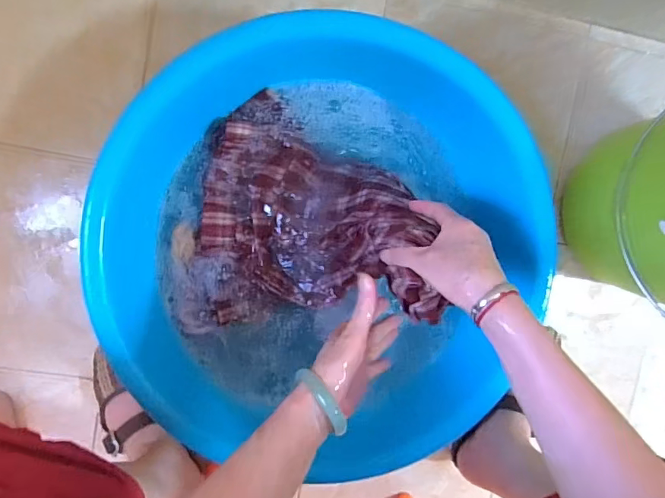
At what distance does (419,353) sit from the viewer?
61.1cm

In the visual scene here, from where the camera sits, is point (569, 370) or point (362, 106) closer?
point (569, 370)

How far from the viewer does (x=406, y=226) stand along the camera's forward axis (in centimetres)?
45.1

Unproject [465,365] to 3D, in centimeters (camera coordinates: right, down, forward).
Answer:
(16.5, 14.5, 57.7)

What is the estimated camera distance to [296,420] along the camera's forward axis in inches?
14.97

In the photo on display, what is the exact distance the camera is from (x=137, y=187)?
0.508 m

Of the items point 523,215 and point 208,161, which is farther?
point 208,161

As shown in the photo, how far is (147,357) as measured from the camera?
506 mm

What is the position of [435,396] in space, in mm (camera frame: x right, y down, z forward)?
(129, 184, 579)

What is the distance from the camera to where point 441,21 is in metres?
0.622

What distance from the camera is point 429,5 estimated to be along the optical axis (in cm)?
62.9

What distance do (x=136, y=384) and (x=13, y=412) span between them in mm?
278

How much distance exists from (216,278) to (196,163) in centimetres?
14.3

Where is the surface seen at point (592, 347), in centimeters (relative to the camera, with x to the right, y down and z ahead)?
(41.1, 15.5, 73.2)

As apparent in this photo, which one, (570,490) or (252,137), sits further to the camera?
(252,137)

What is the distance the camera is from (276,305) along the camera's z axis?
58.2 cm

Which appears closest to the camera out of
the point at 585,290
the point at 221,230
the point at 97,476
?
the point at 97,476

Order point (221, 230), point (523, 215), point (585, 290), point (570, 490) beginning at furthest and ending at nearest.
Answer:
point (585, 290) → point (221, 230) → point (523, 215) → point (570, 490)

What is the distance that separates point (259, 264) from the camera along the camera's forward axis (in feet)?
1.902

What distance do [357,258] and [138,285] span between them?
0.247 metres

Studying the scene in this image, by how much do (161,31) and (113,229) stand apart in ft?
0.913

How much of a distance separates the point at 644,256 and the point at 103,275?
0.574 m

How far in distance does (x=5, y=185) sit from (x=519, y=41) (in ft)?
2.312
